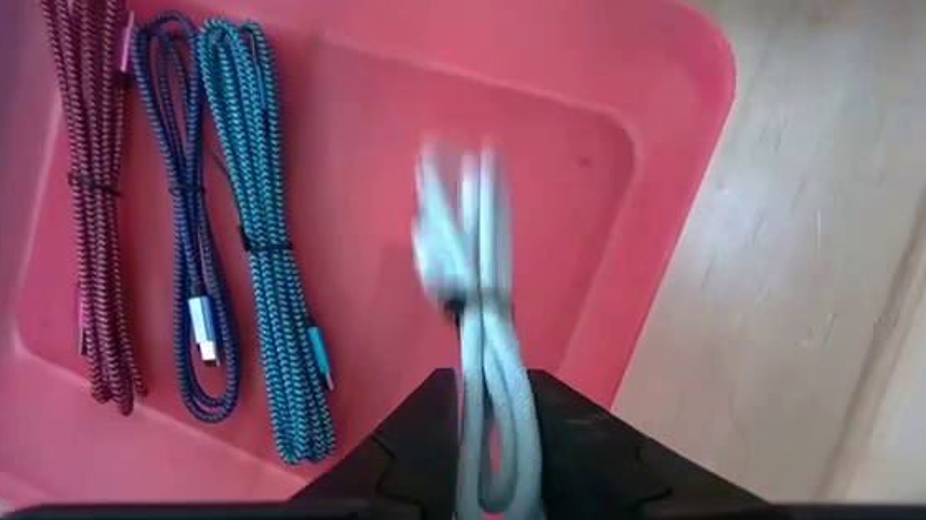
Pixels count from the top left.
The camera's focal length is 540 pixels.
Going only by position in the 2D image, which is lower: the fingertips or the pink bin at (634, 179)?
the fingertips
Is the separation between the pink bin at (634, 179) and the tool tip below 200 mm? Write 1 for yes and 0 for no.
1
